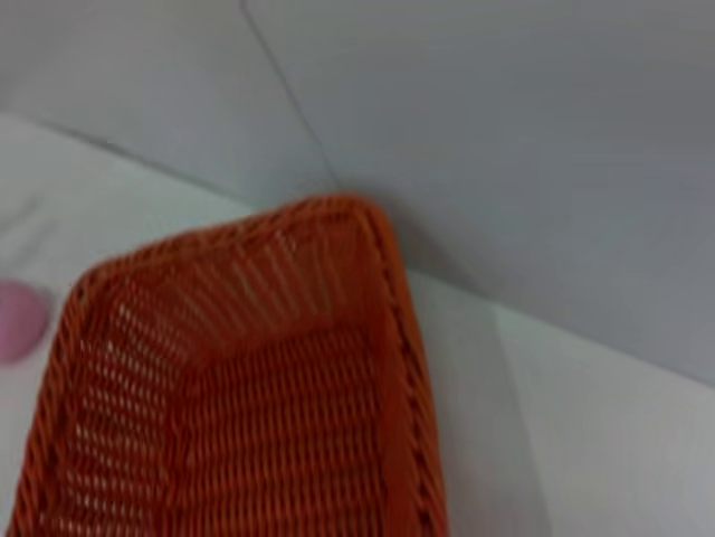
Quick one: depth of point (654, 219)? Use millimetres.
I'd say 276 mm.
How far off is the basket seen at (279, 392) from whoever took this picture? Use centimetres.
It's about 44 cm away.
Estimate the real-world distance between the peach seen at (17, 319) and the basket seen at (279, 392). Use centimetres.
That's roughly 22 cm.
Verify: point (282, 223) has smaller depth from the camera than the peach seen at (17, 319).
Yes.
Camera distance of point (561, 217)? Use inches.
Point (561, 217) sits about 12 in away.
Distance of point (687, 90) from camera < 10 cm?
No.
